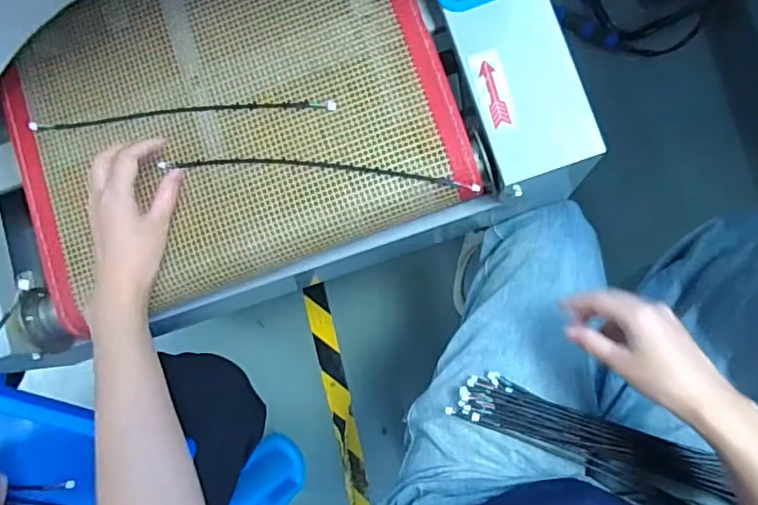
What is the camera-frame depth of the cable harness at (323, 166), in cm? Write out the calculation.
Edges: (157, 162), (480, 184)
Real span across the view ≈ 27.9 cm
Apparent span = √((480 − 157)² + (184 − 162)²) = 324 px
Focal length ≈ 560 px
Depth = focal length × real span ÷ apparent span = 560 × 27.9 ÷ 324 = 48.2 cm
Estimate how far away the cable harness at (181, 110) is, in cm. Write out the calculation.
Edges: (26, 126), (336, 103)
Real span across the view ≈ 27.8 cm
Apparent span = √((336 − 26)² + (126 − 103)²) = 311 px
Depth = focal length × real span ÷ apparent span = 560 × 27.8 ÷ 311 = 50.1 cm
